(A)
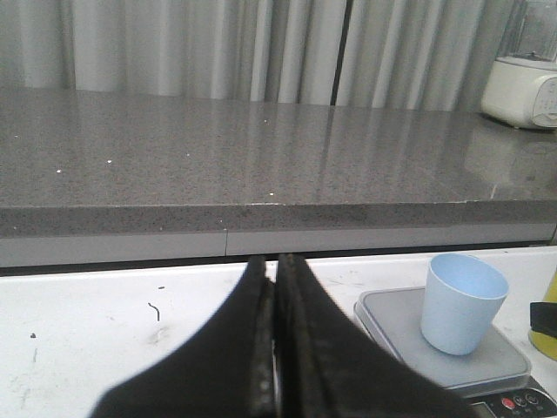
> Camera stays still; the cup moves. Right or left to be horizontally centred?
left
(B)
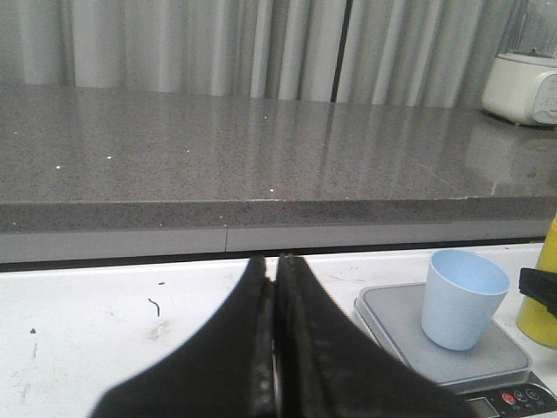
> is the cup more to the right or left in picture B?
right
